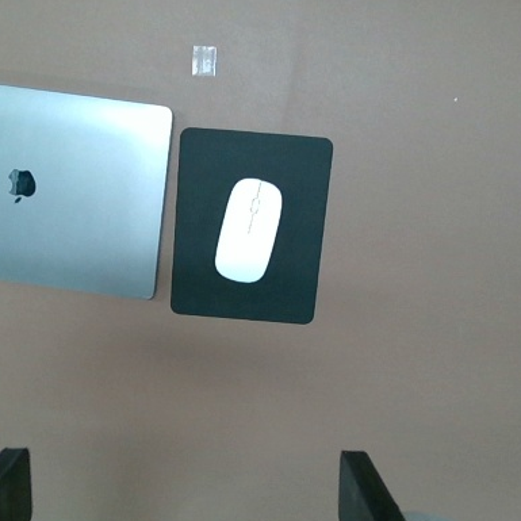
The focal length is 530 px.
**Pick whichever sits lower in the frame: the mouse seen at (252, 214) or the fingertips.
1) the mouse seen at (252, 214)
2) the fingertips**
2

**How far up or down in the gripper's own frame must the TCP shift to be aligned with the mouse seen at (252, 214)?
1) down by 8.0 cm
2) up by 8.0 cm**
2

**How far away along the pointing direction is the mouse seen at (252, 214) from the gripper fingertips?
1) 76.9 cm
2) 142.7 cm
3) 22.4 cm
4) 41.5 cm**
4

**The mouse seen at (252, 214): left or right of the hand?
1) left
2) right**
2

